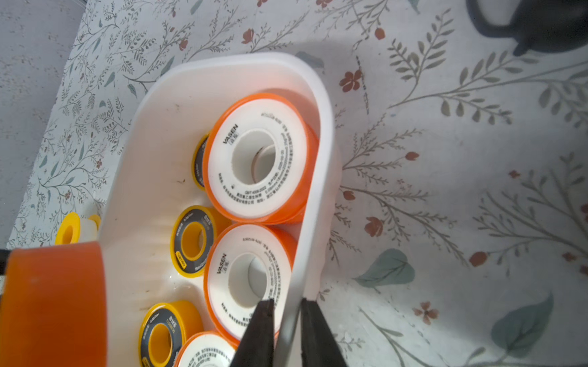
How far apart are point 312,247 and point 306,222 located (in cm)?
1.0

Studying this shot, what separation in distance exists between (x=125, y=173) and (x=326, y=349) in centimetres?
17.6

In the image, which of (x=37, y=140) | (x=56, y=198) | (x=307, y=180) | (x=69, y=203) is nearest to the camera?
(x=307, y=180)

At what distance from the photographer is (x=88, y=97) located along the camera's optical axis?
38.0 cm

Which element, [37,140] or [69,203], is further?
[37,140]

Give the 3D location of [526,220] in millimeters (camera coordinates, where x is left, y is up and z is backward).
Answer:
(-115, -17, -116)

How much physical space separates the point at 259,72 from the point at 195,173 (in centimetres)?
11.4

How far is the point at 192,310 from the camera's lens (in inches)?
7.22

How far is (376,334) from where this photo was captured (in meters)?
0.13

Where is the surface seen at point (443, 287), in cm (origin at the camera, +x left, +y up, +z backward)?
(-8.1, -5.3, -12.4)

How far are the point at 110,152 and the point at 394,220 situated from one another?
1.207 ft

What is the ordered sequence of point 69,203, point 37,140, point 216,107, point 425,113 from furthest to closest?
point 37,140, point 69,203, point 216,107, point 425,113

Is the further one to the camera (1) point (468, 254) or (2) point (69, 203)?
(2) point (69, 203)

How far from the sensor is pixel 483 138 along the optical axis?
5.11 inches

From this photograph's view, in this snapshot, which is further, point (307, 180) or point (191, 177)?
point (191, 177)

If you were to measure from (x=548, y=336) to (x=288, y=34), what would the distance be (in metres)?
0.25

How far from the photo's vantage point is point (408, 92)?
15.2 cm

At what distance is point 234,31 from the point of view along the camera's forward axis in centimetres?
24.2

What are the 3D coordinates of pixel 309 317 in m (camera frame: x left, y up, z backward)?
(-0.005, -0.046, -0.083)

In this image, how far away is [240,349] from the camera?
0.07 meters

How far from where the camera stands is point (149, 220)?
185 mm

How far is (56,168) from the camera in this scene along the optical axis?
0.38 meters

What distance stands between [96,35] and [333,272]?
579mm
